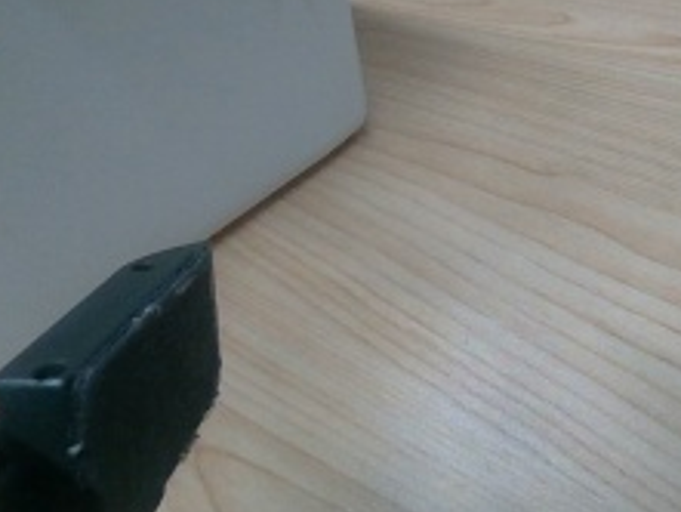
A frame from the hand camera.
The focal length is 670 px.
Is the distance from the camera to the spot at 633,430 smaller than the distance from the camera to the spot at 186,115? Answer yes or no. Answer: Yes.
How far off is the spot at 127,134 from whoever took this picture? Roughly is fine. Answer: Approximately 172 mm.
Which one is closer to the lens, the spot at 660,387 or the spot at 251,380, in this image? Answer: The spot at 660,387.
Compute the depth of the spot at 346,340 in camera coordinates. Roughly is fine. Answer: Approximately 175 mm.
